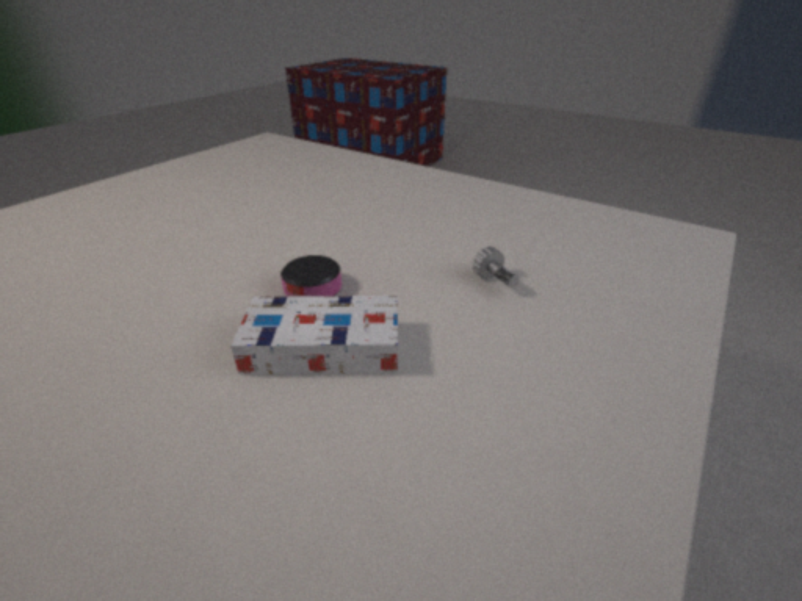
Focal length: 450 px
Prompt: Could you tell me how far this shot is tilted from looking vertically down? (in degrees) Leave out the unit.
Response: 55

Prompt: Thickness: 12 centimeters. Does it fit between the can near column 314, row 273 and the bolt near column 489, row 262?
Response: yep

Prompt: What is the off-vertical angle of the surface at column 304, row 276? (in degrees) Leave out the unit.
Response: 88

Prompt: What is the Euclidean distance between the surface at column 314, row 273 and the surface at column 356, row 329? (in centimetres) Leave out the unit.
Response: 16

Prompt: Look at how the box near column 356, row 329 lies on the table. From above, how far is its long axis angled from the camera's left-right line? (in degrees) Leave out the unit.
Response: 1

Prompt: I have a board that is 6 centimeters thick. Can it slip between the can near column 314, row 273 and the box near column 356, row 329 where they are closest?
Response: nope

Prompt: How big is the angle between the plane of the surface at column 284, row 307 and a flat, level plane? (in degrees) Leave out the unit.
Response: 0

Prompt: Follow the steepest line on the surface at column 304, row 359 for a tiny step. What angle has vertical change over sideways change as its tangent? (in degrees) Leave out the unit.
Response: 90

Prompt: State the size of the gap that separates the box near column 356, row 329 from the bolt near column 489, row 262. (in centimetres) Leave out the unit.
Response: 15

